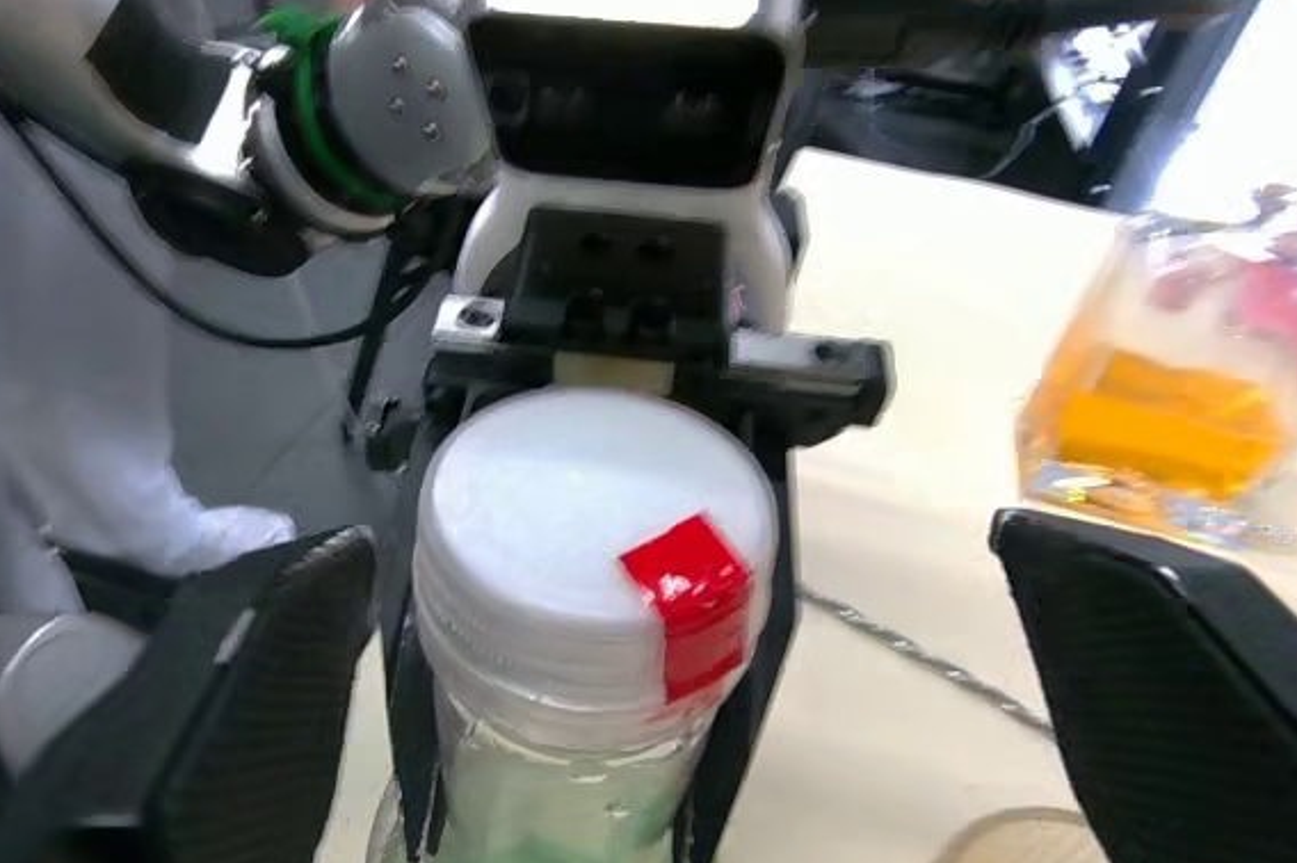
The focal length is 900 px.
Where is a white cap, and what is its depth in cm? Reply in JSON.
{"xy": [540, 635], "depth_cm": 8.0}
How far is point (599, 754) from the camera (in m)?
0.093
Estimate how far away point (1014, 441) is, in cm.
41.9
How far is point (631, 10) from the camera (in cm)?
10.7
